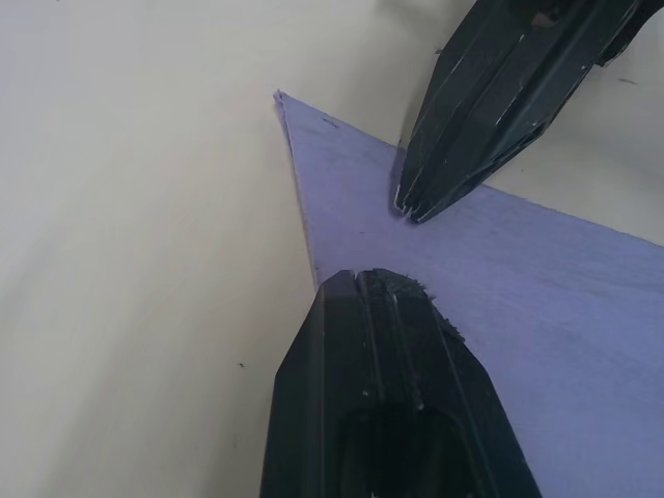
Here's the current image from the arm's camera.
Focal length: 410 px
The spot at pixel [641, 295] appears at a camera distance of 0.101 m.
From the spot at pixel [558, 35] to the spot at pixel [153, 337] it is 0.111 m.
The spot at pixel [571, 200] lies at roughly 0.113 m from the camera.
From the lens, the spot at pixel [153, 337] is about 0.093 m away.
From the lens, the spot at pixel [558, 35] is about 0.086 m away.
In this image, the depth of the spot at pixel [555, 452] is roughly 0.083 m.
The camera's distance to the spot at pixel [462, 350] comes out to 0.067 m.
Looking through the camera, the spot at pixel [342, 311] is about 0.069 m away.
